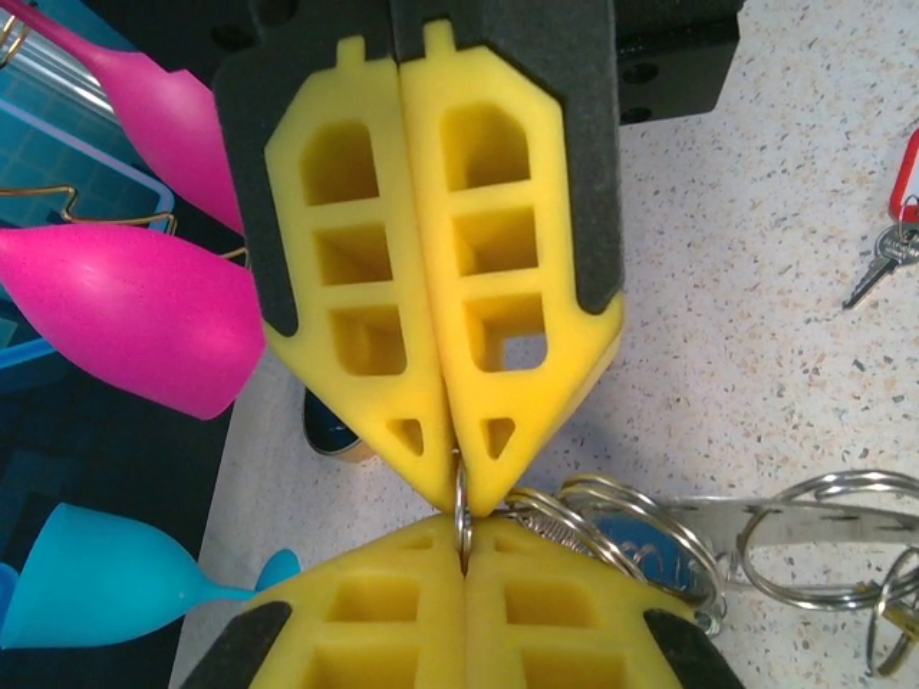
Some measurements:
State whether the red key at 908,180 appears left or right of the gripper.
For the red key at 908,180, it's right.
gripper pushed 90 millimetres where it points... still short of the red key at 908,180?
Yes.
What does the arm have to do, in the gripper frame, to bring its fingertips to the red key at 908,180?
You'd move 174 millimetres right, 31 millimetres up and 161 millimetres forward.
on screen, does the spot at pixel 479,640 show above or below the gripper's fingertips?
In the image, the spot at pixel 479,640 is below the gripper's fingertips.
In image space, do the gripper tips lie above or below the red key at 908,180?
The gripper tips appear below the red key at 908,180 in the picture.
